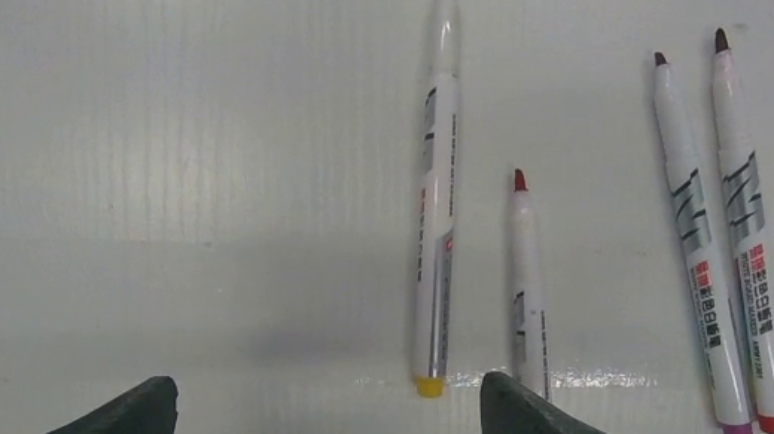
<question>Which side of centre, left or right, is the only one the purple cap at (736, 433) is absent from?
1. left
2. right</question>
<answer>1</answer>
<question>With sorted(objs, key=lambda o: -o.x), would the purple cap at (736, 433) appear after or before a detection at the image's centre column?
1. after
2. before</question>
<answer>2</answer>
